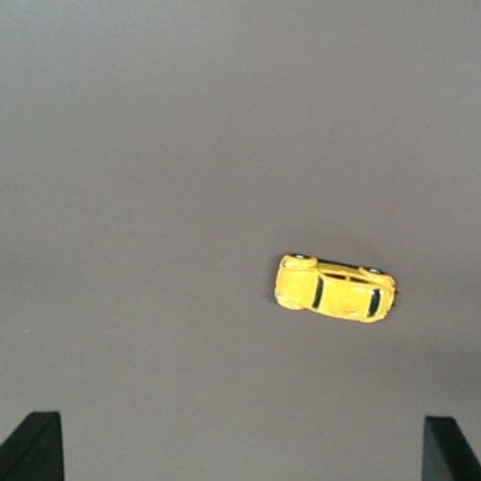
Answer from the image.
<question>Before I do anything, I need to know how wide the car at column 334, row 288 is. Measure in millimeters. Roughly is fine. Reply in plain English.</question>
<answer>It's about 46 millimeters across.</answer>
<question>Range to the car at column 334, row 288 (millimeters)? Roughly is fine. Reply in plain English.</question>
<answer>Its depth is about 526 millimeters.</answer>
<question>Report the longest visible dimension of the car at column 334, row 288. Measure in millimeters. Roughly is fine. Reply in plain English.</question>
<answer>Around 107 millimeters, longest side.</answer>
